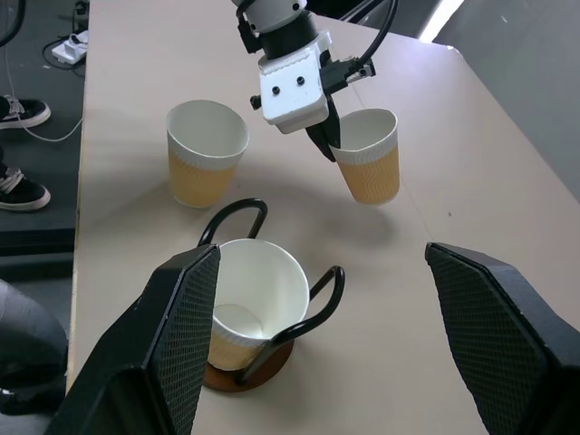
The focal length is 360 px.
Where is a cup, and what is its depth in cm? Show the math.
Pixel: (208, 136)
Opposite edges: (207, 101), (207, 206)
Size in the image = 206 − 101 = 105 px
Real size ≈ 10.0 cm
Depth = focal length × real size ÷ size in the image = 360 × 10.0 ÷ 105 = 34.3 cm
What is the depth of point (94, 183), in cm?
34.0
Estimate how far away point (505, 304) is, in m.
0.069
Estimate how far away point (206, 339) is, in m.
0.088
